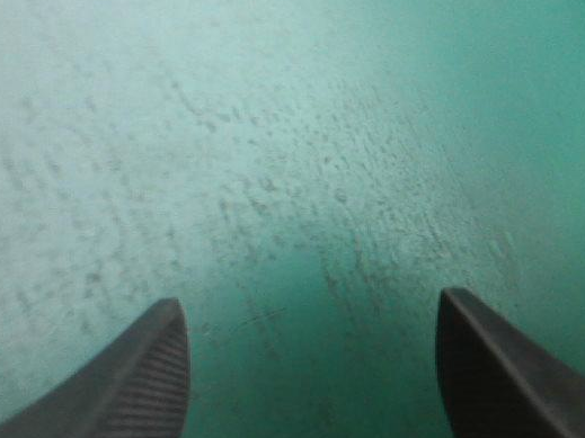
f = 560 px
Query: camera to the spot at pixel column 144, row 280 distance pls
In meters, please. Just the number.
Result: 0.260
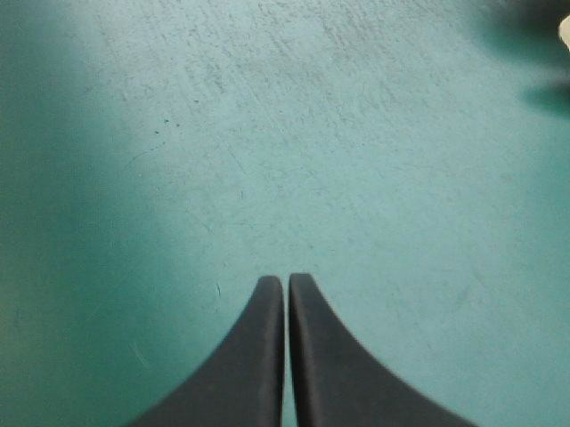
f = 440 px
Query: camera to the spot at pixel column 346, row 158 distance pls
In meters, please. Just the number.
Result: 0.324
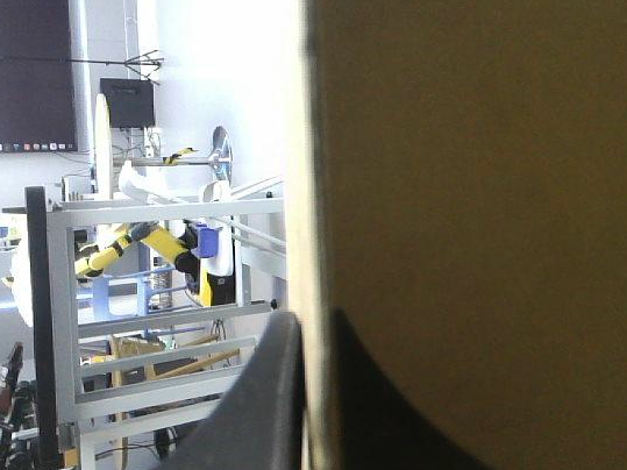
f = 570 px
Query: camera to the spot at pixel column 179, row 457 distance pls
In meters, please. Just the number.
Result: 0.071
